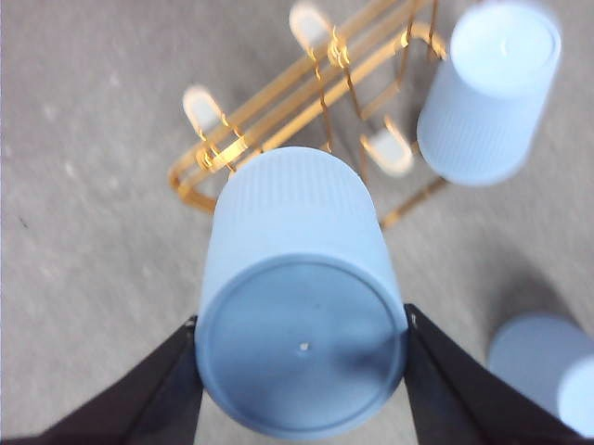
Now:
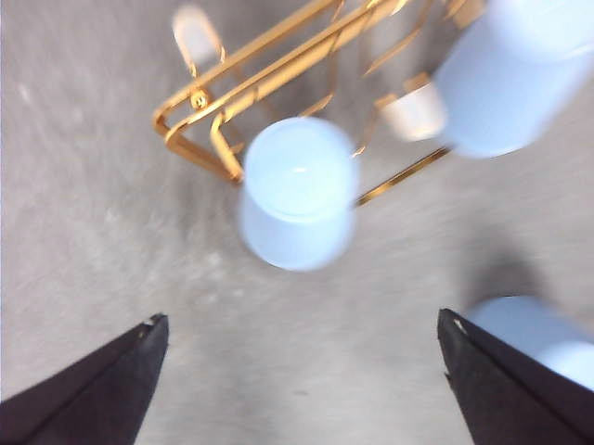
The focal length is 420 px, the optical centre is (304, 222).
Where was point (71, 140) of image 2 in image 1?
[110, 206]
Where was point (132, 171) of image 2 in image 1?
[162, 228]
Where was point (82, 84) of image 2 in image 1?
[117, 157]
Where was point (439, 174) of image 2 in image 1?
[443, 204]
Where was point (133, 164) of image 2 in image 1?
[163, 222]
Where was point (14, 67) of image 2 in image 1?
[59, 148]
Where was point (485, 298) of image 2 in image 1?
[503, 321]
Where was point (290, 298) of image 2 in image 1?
hidden
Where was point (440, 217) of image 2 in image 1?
[448, 244]
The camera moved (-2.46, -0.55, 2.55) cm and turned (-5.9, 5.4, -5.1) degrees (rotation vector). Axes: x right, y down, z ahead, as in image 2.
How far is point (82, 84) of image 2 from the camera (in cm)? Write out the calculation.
Same point in image 1: (117, 157)
Lens distortion: small
Corrected for the turn = (117, 157) rotated by (5.9, -5.4, 5.1) degrees = (71, 88)
Shift in x = 71 − 82 = -11 px
Pixels from centre = 71 − 304 = -233 px
Depth = (focal length × move right − pixels from centre × move ahead) ÷ shift = (420 × (-2.46) − (-233) × 2.55) ÷ (-11) = (-1033.2 − (-594.15)) ÷ (-11) = -439.05 ÷ (-11) = 39.9 cm
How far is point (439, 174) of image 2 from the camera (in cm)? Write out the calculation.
Same point in image 1: (443, 204)
Lens distortion: small
Corrected for the turn = (443, 204) rotated by (5.9, -5.4, 5.1) degrees = (404, 172)
Shift in x = 404 − 439 = -35 px
Pixels from centre = 404 − 304 = 100 px
Depth = (focal length × move right − pixels from centre × move ahead) ÷ shift = (420 × (-2.46) − 100 × 2.55) ÷ (-35) = (-1033.2 − 255) ÷ (-35) = -1288.2 ÷ (-35) = 36.8 cm
